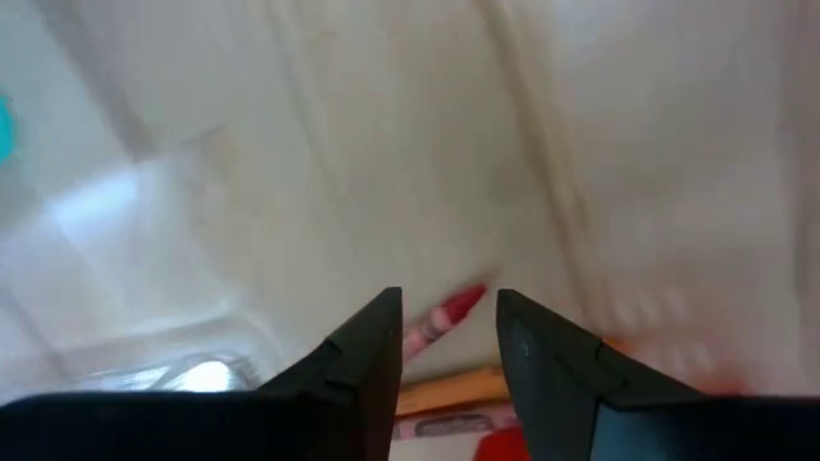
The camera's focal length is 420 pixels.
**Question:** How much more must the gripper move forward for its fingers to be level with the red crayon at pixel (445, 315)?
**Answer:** ~17 millimeters.

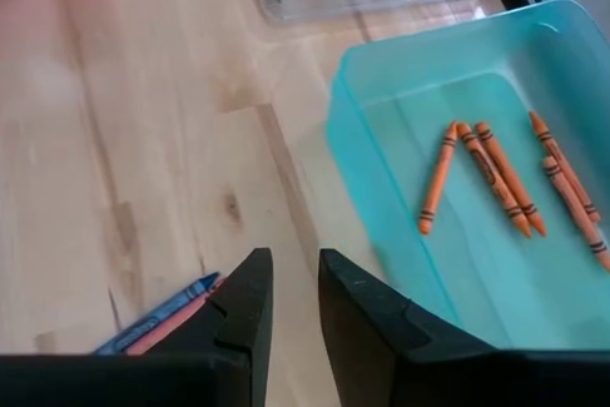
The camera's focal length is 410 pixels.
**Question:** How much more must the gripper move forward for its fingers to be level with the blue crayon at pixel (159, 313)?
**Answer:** ~103 millimeters.

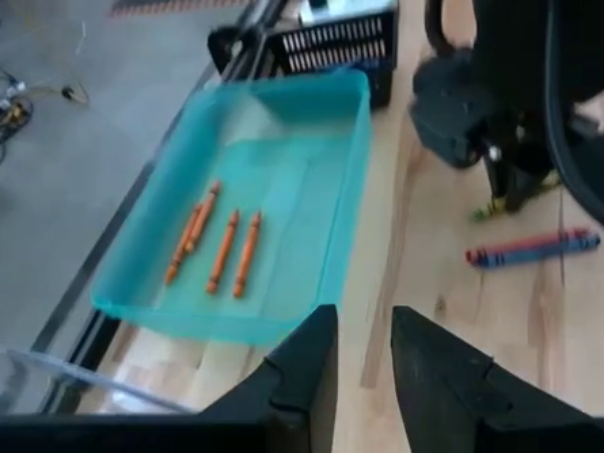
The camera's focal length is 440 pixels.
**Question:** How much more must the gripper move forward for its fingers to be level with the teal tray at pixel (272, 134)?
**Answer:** ~397 millimeters.

